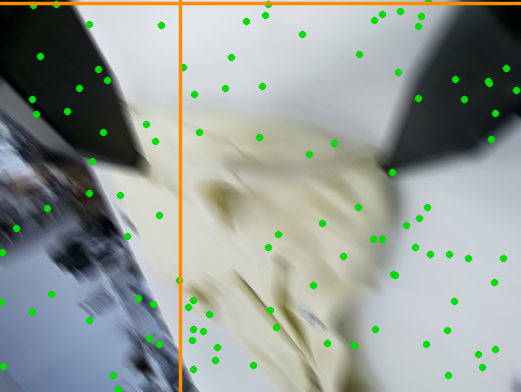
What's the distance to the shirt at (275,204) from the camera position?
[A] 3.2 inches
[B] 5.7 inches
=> [B]
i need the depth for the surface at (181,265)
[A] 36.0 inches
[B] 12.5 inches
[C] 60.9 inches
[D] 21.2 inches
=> [B]
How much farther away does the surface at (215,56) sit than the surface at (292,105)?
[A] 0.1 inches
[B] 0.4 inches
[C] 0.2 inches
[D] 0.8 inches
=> [D]
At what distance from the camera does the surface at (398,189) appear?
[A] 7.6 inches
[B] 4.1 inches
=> [B]
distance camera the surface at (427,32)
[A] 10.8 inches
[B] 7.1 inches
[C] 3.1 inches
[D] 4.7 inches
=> [C]
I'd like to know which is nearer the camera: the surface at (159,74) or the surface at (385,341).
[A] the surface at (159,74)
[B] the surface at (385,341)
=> [B]
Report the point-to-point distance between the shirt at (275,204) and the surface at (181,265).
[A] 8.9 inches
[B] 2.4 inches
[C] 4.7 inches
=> [A]
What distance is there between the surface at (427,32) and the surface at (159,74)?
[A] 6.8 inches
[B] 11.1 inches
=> [A]
